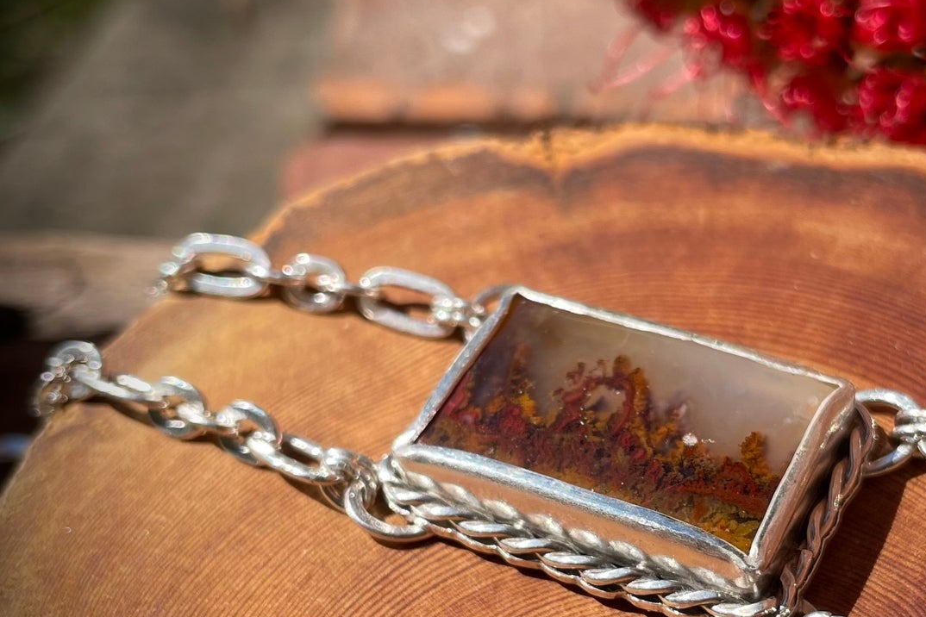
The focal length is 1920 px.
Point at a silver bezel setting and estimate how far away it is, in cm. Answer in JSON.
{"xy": [632, 518], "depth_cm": 11.6}
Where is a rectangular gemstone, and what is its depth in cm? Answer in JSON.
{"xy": [635, 432], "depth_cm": 12.0}
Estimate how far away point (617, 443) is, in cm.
12.0
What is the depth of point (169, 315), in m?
0.137
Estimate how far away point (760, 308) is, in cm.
13.1
